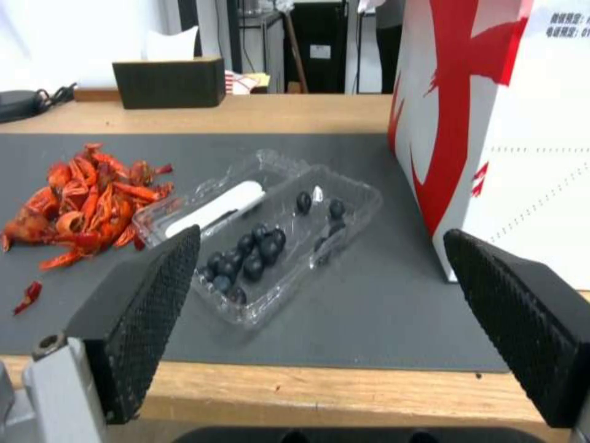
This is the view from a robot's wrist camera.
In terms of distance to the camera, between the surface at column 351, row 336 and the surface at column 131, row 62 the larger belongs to the surface at column 131, row 62.
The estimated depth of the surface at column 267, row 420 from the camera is 20.3 cm.
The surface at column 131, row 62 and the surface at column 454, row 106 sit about 66.2 cm from each other.
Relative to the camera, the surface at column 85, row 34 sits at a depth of 71.2 cm.
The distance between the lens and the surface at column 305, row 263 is 26.8 cm.
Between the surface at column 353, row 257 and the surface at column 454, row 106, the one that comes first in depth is the surface at column 454, row 106.
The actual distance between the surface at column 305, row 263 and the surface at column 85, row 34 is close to 77.5 cm.
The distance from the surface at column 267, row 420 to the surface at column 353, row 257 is 14.4 cm.
